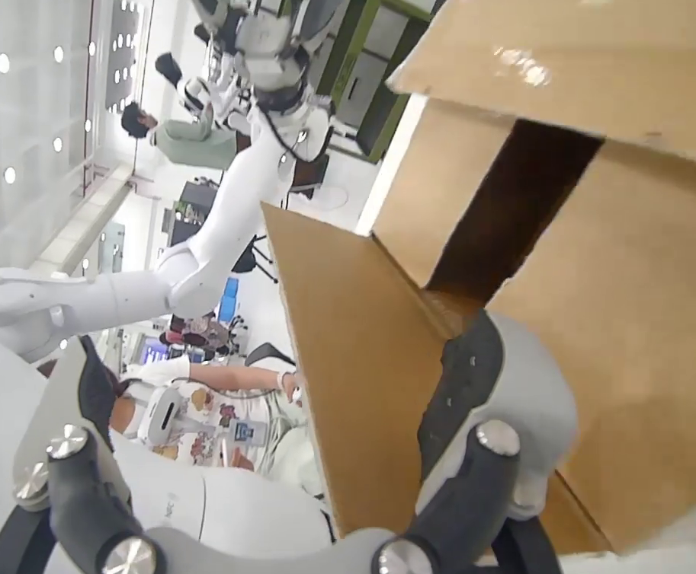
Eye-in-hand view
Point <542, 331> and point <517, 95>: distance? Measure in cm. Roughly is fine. Around 12 cm.
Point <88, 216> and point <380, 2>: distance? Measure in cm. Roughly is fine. Around 570 cm.
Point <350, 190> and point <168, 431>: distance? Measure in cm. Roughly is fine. Around 191 cm.
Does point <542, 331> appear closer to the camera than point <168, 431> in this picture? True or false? True.
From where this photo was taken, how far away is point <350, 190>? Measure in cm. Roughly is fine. Around 243 cm.
